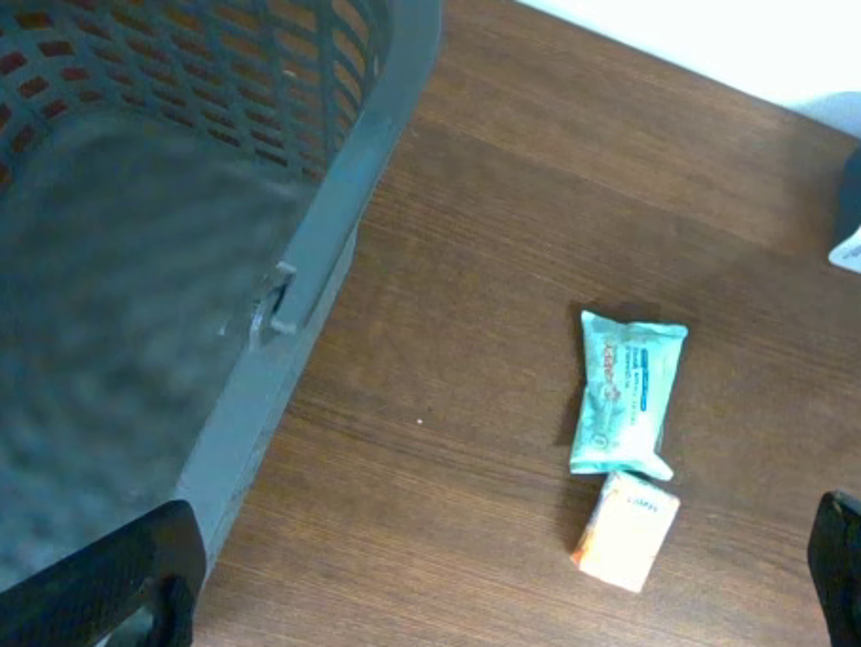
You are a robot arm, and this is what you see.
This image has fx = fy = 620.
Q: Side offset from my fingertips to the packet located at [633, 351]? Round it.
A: For the packet located at [633, 351]: 10 cm right.
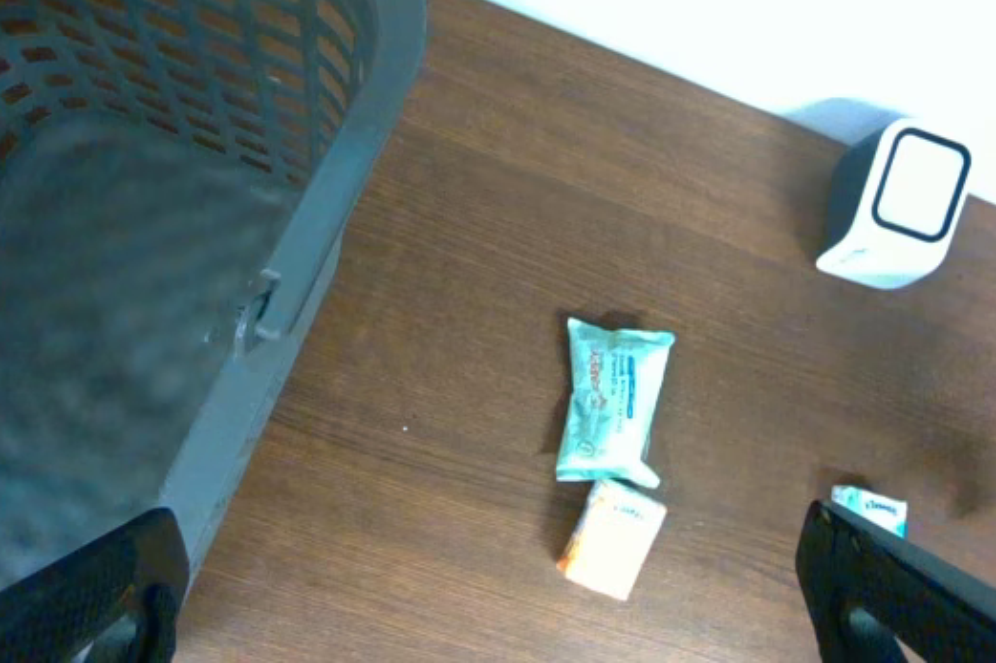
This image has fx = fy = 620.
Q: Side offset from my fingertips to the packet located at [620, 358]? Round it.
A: For the packet located at [620, 358]: 10 cm right.
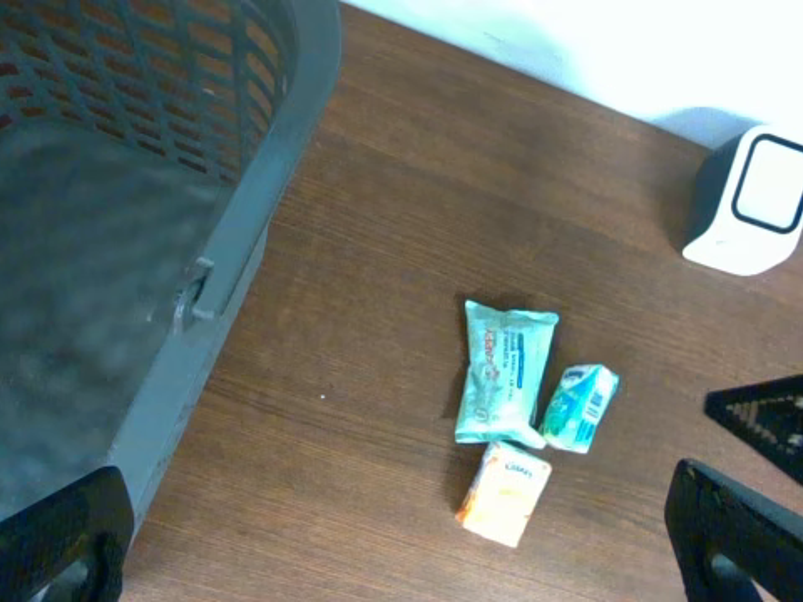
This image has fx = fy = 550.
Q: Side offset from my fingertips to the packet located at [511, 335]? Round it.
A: For the packet located at [511, 335]: 10 cm right.
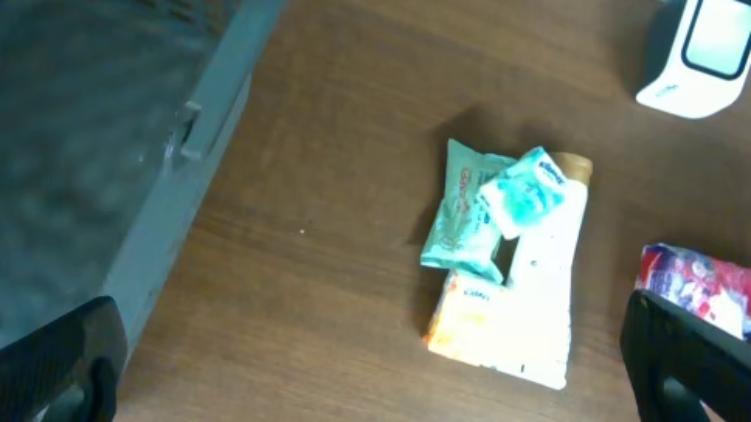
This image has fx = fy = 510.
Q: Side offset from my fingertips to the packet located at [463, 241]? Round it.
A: For the packet located at [463, 241]: 8 cm right.
